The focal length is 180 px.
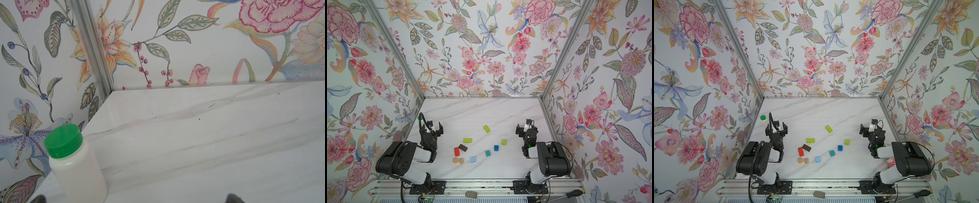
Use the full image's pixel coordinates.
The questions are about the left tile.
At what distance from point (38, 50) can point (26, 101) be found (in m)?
0.101

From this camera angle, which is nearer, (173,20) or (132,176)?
(132,176)

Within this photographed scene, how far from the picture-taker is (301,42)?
1.443ft

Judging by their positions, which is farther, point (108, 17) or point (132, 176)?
point (108, 17)

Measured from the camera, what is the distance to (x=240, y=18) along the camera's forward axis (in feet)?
1.424

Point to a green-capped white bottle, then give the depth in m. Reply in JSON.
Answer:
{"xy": [76, 172], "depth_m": 0.190}

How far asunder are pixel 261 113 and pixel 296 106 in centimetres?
6.1

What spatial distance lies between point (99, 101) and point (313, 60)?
1.768 feet

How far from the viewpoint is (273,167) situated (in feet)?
0.848

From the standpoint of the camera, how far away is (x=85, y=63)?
0.480 m

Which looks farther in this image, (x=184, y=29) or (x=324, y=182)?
(x=184, y=29)

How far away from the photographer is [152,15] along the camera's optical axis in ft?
1.484

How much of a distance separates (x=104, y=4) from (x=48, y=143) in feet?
1.272

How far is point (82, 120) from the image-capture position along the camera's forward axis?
0.461 metres

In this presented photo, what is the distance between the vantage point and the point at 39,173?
32.9 cm

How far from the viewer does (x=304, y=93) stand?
0.388m

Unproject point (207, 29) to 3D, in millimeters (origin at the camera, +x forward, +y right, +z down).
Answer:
(452, 103, -161)

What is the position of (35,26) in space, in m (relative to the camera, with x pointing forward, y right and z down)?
(0.325, -0.252, -0.139)
